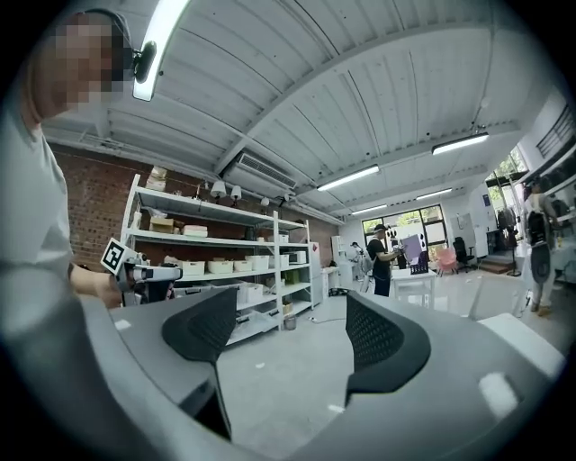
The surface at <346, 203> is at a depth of 4.52 m.
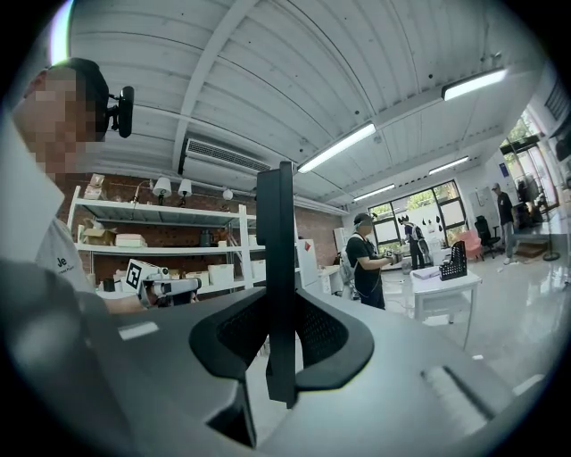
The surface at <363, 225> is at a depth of 1.42 m.
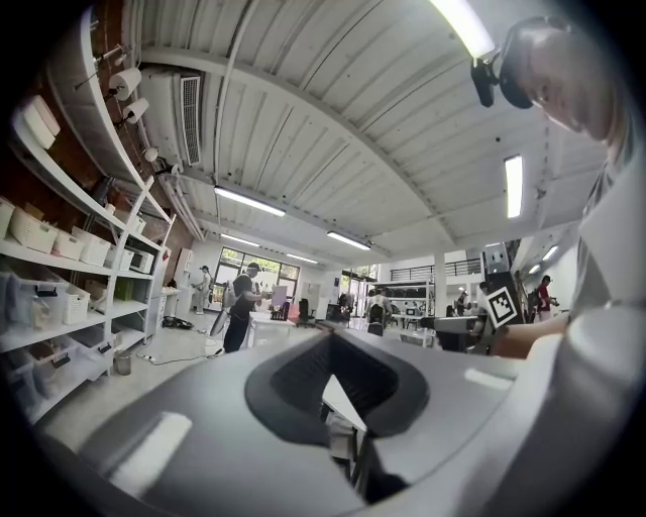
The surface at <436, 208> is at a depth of 2.29 m.
